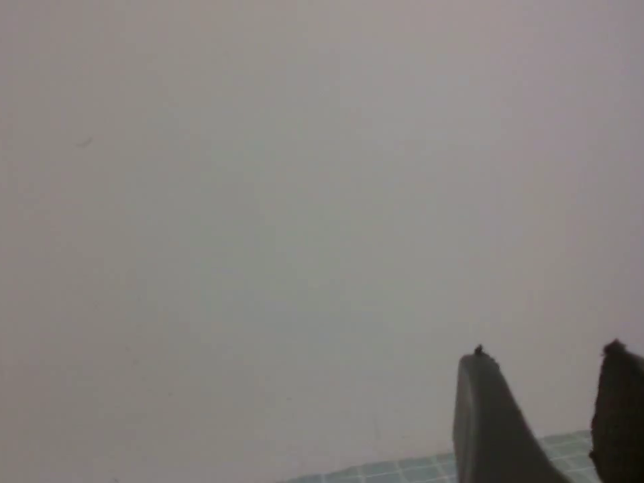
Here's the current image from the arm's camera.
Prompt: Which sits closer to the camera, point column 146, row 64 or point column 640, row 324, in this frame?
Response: point column 146, row 64

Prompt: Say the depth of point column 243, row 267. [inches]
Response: 29.1 inches

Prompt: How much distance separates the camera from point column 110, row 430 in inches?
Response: 30.0 inches

